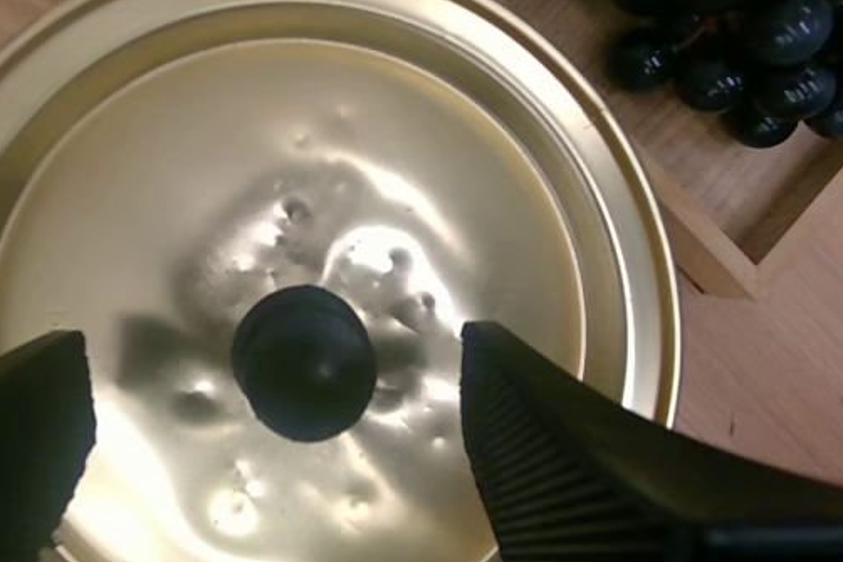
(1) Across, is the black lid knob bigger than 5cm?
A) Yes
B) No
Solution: B
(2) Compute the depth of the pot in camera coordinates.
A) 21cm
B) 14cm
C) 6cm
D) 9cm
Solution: B
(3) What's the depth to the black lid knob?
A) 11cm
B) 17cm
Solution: A
